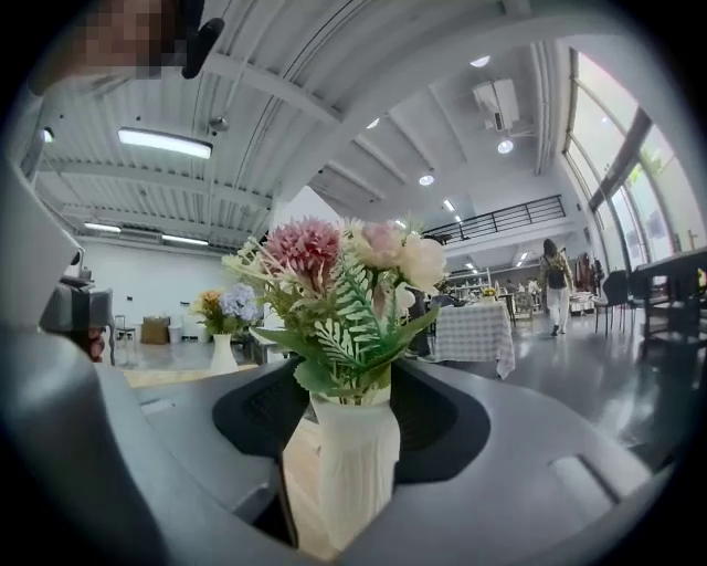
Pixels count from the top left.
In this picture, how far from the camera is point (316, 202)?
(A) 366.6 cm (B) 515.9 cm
A
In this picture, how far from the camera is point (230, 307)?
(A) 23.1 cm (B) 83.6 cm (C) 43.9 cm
C
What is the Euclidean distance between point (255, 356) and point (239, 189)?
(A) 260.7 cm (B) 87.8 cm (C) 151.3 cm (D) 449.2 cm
A
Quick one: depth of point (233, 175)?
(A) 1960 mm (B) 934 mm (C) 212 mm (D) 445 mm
A
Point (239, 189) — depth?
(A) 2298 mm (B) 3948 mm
A
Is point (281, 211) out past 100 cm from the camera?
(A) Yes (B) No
A
